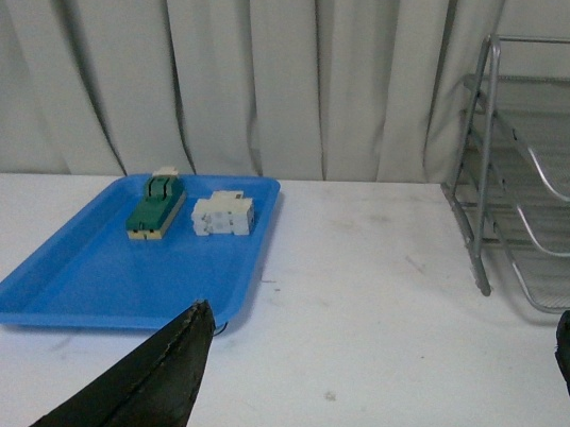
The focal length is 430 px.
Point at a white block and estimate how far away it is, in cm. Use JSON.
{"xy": [223, 214], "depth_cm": 56.9}
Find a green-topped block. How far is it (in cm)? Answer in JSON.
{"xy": [154, 206], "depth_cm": 59.1}
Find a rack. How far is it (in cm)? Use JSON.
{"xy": [485, 169], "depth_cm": 49.4}
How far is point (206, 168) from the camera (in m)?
0.716
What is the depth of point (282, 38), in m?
0.591
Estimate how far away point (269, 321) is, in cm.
45.1
